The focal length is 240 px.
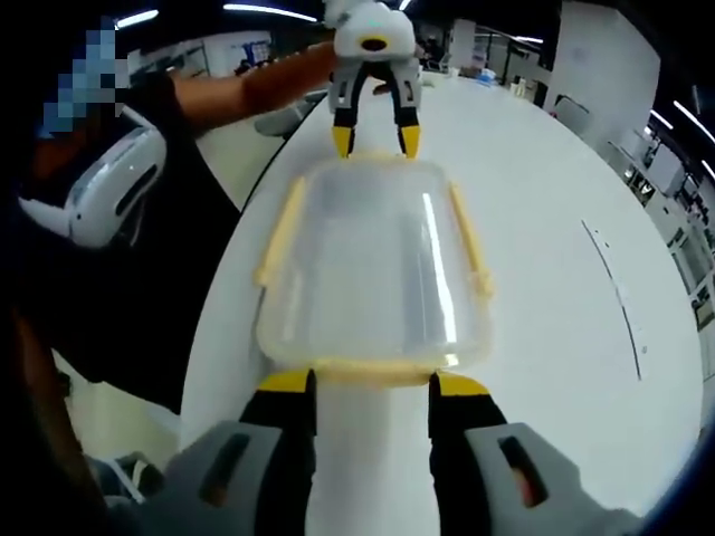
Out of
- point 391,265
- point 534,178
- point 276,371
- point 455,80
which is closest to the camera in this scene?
point 276,371

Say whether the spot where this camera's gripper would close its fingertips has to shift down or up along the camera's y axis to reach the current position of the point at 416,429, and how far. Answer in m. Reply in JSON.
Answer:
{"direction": "down", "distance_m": 0.068}

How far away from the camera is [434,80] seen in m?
0.904

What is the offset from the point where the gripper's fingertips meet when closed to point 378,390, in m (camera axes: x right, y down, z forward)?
(-0.004, 0.040, 0.043)

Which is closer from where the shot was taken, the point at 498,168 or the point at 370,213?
the point at 370,213

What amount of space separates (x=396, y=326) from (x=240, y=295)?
16.2 cm

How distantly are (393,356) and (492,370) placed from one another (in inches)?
3.54

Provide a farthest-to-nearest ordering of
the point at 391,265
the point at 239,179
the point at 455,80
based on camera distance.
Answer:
the point at 239,179 → the point at 455,80 → the point at 391,265

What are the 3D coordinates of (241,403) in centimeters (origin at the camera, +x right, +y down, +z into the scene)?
(-11.1, 11.6, 16.0)

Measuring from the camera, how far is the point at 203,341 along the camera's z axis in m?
0.191

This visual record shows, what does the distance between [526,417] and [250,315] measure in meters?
0.278

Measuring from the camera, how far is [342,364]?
0.116 meters

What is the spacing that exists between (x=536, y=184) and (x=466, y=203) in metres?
0.201

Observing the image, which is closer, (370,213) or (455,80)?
(370,213)

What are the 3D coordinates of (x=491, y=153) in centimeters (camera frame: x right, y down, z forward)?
(25.2, -24.4, 39.6)

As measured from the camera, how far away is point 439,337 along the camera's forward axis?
19.9 centimetres

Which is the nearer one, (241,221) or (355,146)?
(241,221)

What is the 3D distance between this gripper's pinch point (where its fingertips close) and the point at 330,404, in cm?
7.6

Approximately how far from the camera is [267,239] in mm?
266

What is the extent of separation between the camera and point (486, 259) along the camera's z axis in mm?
242

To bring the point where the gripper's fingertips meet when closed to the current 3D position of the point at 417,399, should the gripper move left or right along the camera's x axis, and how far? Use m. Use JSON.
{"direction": "right", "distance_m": 0.027}

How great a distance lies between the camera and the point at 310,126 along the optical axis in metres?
0.476

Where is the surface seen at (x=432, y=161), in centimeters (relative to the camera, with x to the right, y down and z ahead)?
(10.9, -18.8, 36.1)

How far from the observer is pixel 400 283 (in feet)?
0.757

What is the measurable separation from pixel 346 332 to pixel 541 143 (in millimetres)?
738

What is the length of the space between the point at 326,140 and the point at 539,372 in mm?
509

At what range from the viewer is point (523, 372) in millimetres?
168
